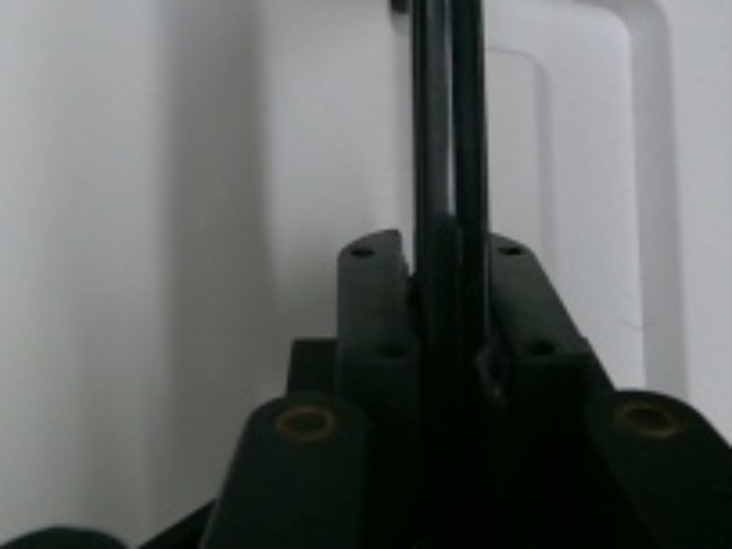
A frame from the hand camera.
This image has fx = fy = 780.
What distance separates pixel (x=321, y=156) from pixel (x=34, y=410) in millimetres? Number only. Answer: 133
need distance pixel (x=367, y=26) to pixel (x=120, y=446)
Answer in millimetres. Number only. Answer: 179
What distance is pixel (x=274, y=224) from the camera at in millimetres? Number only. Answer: 285
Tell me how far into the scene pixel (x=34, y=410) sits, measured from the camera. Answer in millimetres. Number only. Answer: 254
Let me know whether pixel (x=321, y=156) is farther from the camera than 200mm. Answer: Yep
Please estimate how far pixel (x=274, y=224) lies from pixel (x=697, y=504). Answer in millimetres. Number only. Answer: 234
